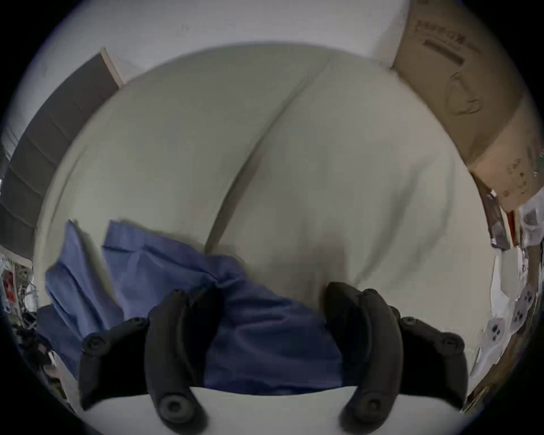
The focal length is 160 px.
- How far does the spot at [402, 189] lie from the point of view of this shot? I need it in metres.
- 0.108 m.
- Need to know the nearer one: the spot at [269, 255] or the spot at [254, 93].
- The spot at [269, 255].
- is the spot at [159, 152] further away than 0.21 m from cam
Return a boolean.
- False
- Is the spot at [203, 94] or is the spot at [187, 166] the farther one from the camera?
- The spot at [203, 94].
